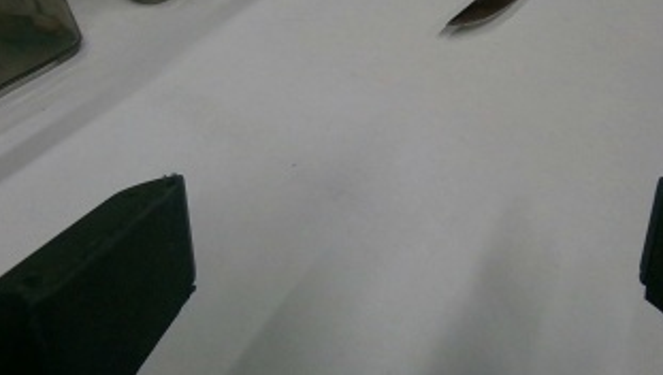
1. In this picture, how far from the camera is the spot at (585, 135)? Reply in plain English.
About 17.4cm from the camera.
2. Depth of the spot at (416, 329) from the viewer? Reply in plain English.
12.8cm, roughly.
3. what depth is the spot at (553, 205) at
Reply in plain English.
I'd say 15.4cm.
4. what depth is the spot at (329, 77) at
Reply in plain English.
18.4cm or so.
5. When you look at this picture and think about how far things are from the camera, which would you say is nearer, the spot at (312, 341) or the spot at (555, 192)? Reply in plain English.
Pretty sure it's the spot at (312, 341).
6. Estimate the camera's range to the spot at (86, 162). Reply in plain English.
Estimated at 15.4cm.
